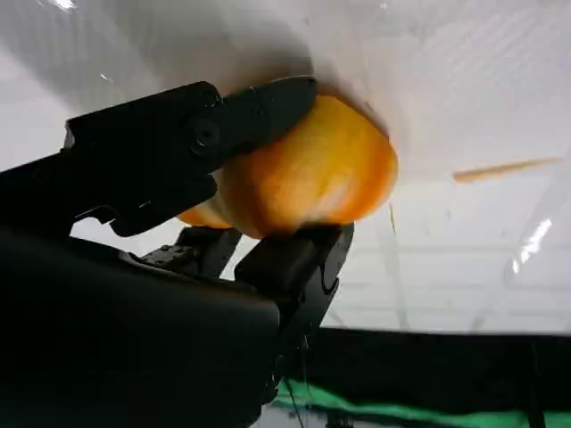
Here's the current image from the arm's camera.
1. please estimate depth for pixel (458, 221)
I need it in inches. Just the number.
8.1
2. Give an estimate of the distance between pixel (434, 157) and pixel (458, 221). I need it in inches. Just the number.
2.6
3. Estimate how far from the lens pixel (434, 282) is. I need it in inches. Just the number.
12.0
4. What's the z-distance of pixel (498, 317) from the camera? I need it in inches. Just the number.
14.7
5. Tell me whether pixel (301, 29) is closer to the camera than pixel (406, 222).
Yes
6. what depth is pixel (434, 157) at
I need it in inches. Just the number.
6.3
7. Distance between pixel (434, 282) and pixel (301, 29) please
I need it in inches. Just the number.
10.1
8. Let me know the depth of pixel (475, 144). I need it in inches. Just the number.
5.8
